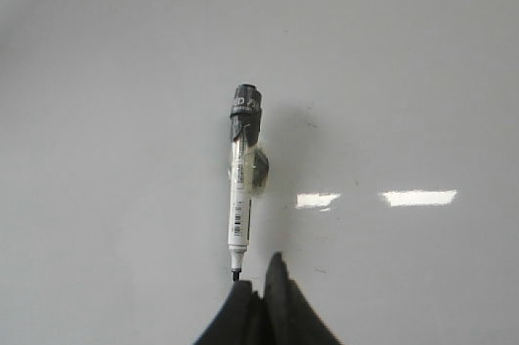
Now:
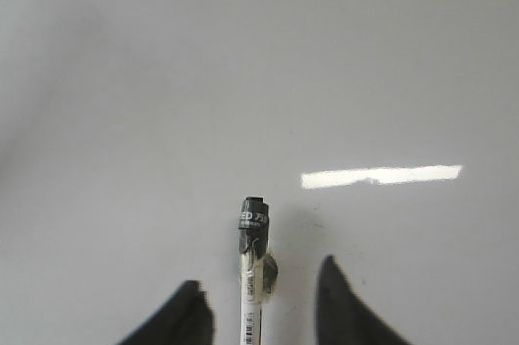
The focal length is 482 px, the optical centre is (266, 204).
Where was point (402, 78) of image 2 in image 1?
out of view
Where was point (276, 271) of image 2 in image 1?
[267, 167]
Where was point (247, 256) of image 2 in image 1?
[238, 143]
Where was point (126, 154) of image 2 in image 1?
[119, 49]
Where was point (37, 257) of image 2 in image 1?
[23, 148]
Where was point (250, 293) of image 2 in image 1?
[240, 181]
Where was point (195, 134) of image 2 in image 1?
[189, 30]
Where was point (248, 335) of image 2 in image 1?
[237, 225]
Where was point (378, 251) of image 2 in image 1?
[372, 151]
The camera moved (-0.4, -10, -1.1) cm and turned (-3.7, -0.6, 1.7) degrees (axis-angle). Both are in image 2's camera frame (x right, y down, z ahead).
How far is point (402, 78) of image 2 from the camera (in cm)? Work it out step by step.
In image 1: out of view, so can't triangulate
Depth ~ 36.8 cm
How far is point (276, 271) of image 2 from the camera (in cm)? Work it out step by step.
In image 1: (267, 167)
Lens distortion: small
Corrected for the turn = (267, 167) rotated by (3.7, 0.6, -1.7) degrees = (271, 135)
Parallax in y = 135 - 271 = -136 px
Pixels from centre = 135 - 204 = -69 px
Depth = (focal length * move down - pixels from centre * move ahead) / parallax = (482 * (-10) - (-69) * (-1.1)) / (-136) = (-4820 - 75.9) / (-136) = -4895.9 / (-136) = 36.0 cm
